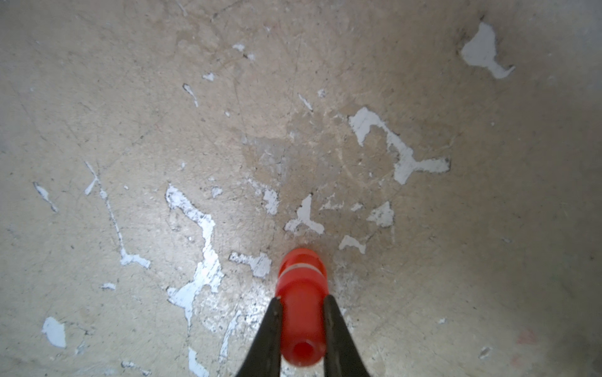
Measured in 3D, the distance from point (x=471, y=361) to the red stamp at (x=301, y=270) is 13.3 cm.
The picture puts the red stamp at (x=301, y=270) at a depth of 10.1 cm.
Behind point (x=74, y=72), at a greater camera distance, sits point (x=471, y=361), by 3.4 cm.
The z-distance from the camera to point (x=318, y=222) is 11.8 cm.
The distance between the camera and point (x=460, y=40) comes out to 11.1 cm.
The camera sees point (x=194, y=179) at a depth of 11.1 cm.
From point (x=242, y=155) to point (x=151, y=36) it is 6.7 cm.
